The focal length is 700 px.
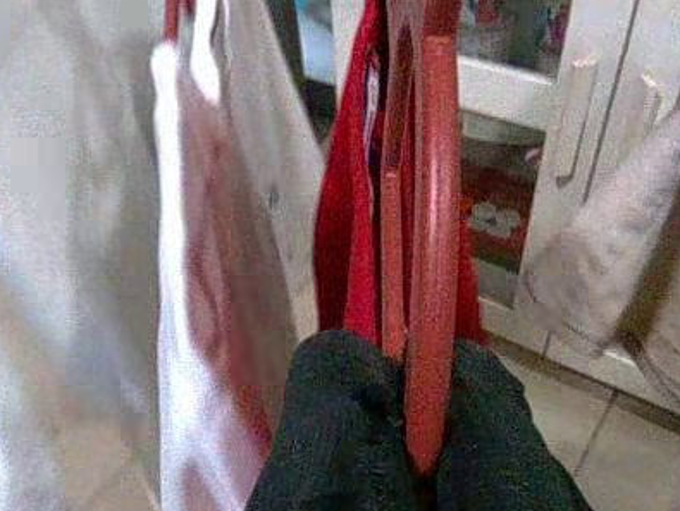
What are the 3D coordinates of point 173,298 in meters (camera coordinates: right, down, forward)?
(-0.048, 0.012, 0.198)

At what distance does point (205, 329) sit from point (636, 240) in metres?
0.257

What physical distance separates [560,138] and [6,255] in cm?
67.6

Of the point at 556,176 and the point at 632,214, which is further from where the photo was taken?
the point at 556,176

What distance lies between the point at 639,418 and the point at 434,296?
107.6 cm

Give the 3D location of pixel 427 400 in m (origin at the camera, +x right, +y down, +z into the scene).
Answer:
(0.009, 0.015, 0.070)

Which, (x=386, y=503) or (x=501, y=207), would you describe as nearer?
(x=386, y=503)

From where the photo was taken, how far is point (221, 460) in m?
0.198

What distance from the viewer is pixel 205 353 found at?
0.200 m

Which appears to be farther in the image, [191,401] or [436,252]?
[191,401]

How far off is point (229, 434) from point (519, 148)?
84.5 centimetres

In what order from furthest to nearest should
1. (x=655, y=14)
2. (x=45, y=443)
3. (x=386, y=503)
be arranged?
(x=655, y=14) > (x=45, y=443) > (x=386, y=503)

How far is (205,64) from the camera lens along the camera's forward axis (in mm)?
325

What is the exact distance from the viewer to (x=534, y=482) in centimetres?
6.4

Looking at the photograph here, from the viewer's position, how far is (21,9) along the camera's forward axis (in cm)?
31.4

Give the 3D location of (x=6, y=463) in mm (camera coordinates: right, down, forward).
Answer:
(-146, 91, 297)

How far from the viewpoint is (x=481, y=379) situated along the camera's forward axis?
0.257 ft

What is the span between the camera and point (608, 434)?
100.9 centimetres

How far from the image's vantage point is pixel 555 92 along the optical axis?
0.802m

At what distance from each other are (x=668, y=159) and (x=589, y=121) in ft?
1.586

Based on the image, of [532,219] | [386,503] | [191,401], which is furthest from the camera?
[532,219]

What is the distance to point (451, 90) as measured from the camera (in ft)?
0.245
